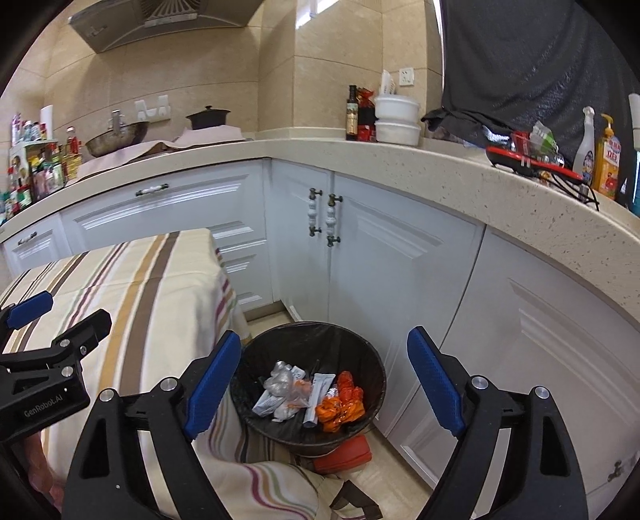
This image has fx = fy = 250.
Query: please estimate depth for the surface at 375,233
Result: Around 433 mm.
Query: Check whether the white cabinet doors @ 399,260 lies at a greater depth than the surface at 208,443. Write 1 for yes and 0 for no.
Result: 1
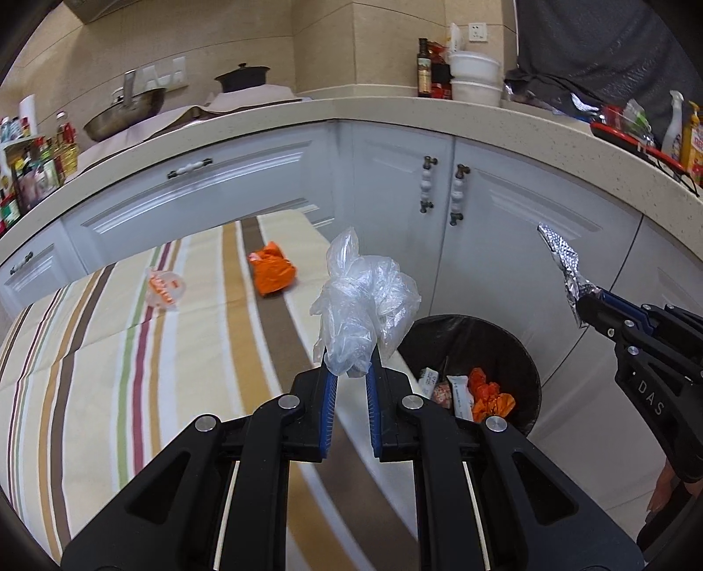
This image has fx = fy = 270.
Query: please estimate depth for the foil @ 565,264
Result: Around 147 mm.
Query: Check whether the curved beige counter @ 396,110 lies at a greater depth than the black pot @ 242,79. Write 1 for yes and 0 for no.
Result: 0
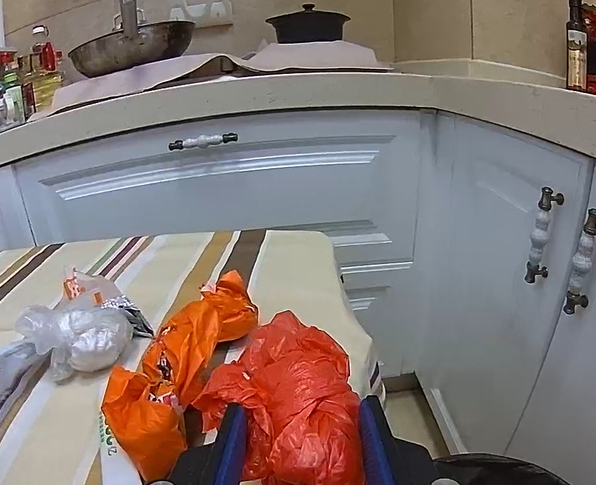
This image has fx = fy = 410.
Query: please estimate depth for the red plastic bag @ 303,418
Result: Around 108 mm.
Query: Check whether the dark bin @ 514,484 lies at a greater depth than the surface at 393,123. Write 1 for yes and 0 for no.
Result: 0
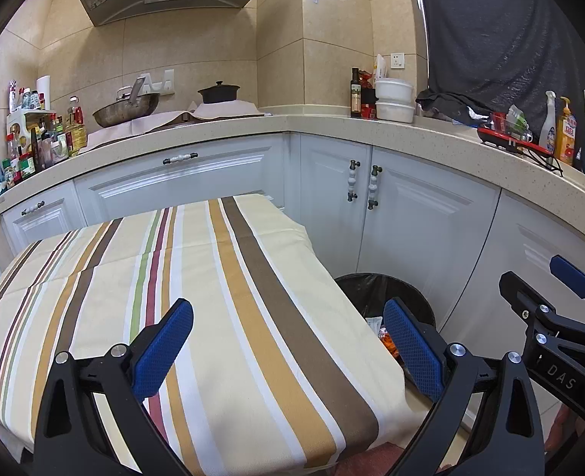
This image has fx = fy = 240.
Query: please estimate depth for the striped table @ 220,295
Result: Around 262 mm.
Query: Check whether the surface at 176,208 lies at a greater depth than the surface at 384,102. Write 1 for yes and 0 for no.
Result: 0
